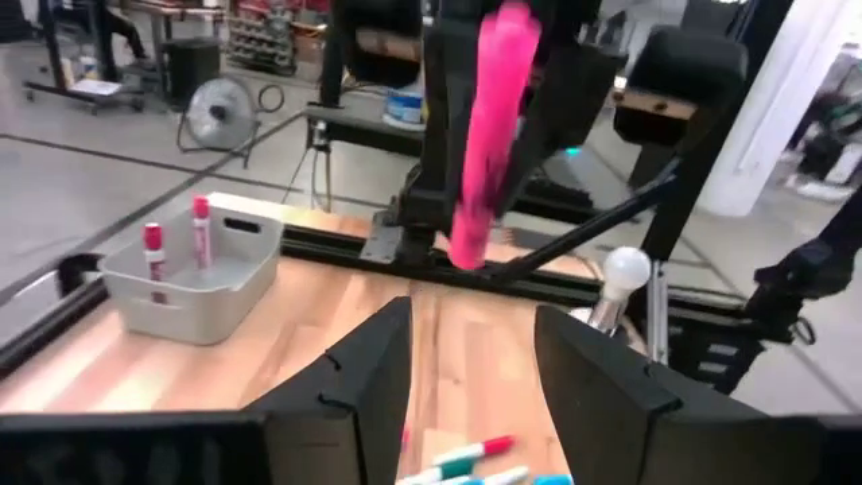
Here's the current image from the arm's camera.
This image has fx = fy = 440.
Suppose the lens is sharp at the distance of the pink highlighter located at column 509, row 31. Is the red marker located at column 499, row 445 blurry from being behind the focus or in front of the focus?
behind the focus
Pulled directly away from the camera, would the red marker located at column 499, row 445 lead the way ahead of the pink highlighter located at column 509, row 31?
yes
